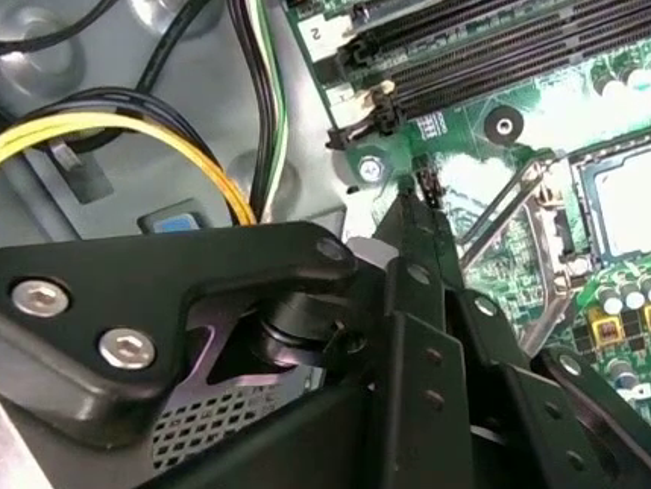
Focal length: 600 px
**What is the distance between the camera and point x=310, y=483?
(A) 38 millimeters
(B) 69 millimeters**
(B) 69 millimeters

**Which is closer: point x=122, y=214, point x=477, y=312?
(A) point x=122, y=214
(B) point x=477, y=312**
(B) point x=477, y=312

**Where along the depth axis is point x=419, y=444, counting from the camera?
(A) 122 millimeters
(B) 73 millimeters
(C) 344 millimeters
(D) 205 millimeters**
(B) 73 millimeters

